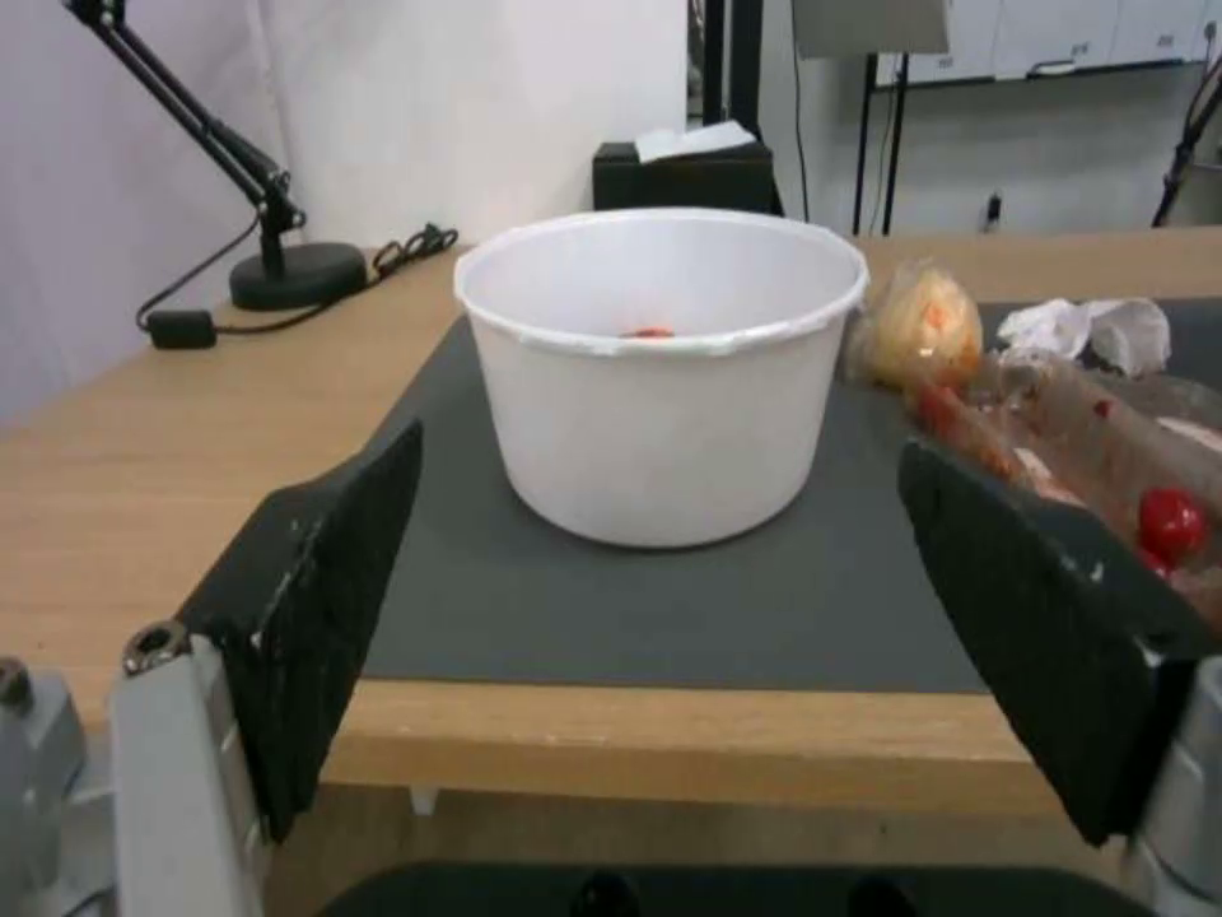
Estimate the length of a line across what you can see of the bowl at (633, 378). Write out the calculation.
Actual size: about 17.1 cm
Edges: (485, 383), (833, 373)
Apparent size = sqrt((833 - 485)^2 + (383 - 373)^2) = 348 px
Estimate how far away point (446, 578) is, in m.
0.305
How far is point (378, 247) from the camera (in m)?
0.861
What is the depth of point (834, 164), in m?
2.865
